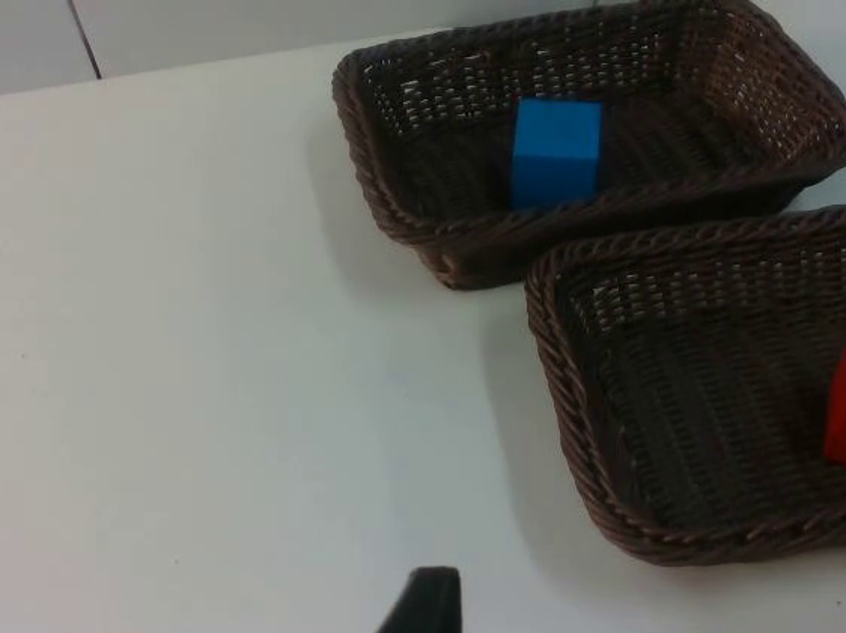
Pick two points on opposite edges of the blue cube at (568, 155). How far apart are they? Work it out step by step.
True span ≈ 4.8 cm
Edges: (514, 153), (598, 157)
Span in the image = √((598 − 514)² + (157 − 153)²) = 84 px
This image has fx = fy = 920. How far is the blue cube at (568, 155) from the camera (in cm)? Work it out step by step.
Distance = focal length × true span / span in the image = 920 × 4.8 / 84 = 52.6 cm
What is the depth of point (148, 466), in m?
0.473
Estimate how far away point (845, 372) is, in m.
0.449
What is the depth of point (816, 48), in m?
0.716
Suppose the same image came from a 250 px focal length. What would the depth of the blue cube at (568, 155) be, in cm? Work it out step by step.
Distance = focal length × true span / span in the image = 250 × 4.8 / 84 = 14.3 cm
